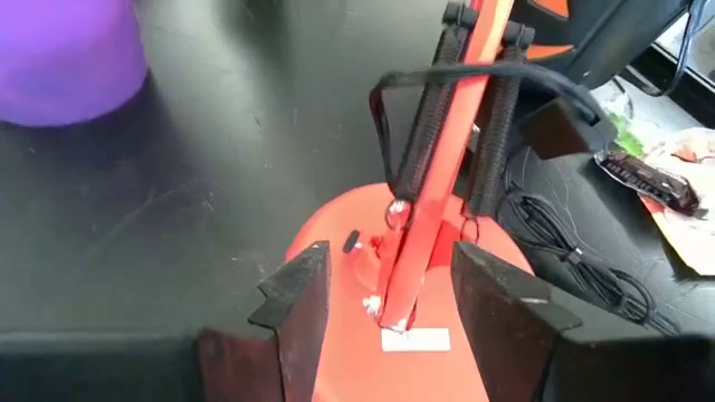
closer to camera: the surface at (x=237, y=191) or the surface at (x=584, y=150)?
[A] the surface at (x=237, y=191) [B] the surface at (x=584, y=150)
[B]
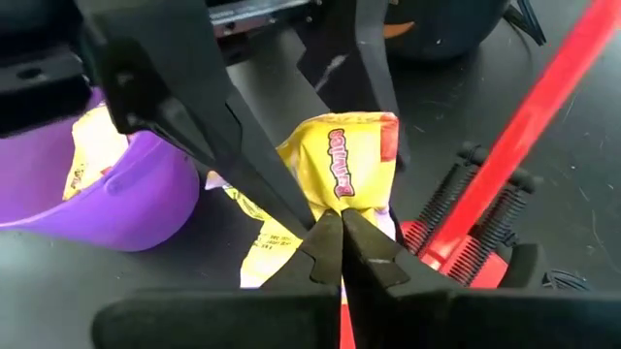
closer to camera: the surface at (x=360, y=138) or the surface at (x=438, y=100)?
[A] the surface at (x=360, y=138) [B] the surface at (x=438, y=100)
[A]
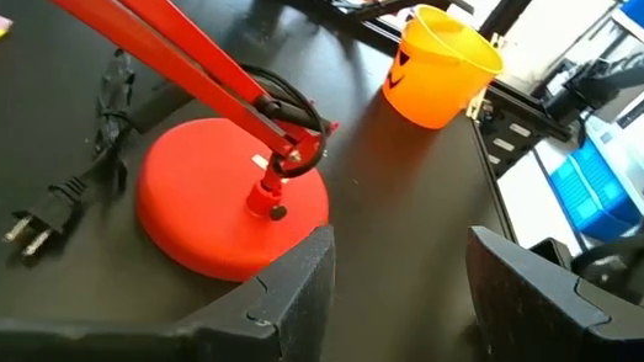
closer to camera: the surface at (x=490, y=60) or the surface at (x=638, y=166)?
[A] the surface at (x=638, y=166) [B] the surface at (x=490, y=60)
[B]
